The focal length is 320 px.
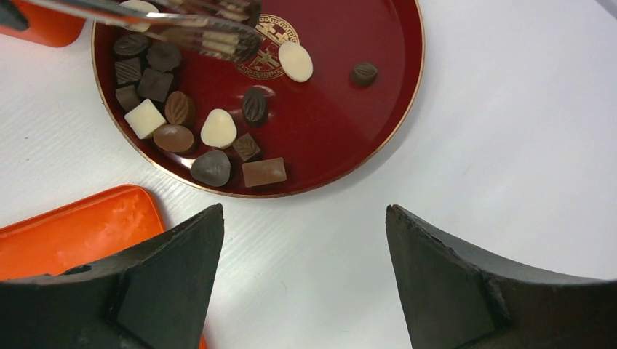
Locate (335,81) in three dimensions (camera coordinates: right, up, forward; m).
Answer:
(0.027, 0.091, 0.304)

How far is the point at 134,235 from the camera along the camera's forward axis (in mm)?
275

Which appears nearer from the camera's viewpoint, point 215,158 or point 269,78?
point 215,158

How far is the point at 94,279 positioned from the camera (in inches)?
2.46

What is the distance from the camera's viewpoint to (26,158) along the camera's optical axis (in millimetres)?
287

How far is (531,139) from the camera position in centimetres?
30.7

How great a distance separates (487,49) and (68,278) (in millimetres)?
378

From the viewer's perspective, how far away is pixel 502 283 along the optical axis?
0.060 metres

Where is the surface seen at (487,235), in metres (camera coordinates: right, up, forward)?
(0.167, -0.056, 0.290)

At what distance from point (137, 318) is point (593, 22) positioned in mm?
470

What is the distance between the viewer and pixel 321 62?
307 mm

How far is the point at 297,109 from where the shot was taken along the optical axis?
0.298 meters

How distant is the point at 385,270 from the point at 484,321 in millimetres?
225

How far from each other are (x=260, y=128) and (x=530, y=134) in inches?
10.43

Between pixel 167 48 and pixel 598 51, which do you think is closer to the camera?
pixel 167 48

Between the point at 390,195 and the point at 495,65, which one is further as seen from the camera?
the point at 495,65

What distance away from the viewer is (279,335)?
270mm
